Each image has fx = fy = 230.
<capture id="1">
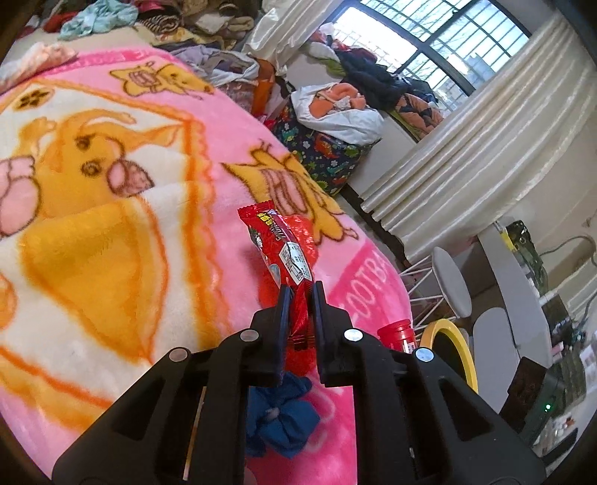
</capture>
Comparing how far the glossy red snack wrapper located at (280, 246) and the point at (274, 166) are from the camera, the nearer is the glossy red snack wrapper located at (280, 246).
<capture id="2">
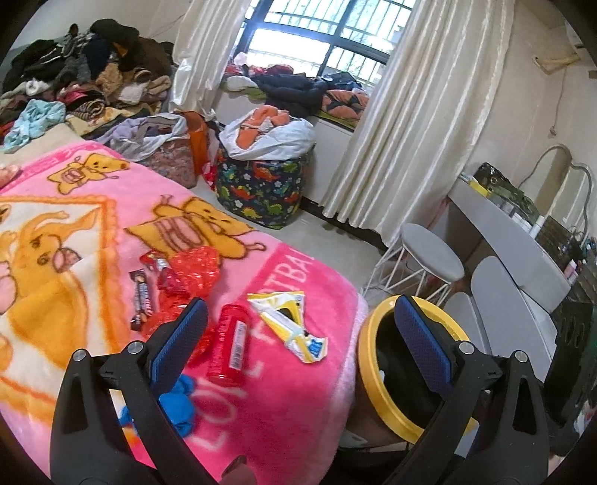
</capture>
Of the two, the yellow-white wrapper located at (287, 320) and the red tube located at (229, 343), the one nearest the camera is the red tube.
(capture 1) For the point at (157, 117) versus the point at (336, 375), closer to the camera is the point at (336, 375).
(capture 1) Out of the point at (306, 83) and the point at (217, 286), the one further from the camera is the point at (306, 83).
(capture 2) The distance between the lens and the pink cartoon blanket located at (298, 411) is 7.5 inches.
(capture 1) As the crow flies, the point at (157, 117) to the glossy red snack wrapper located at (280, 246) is 11.0 inches.
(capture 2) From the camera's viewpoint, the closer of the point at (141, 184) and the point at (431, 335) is the point at (431, 335).
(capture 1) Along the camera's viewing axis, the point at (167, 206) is 6.8 inches out.
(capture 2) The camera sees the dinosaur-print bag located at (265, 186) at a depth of 44.7 inches.
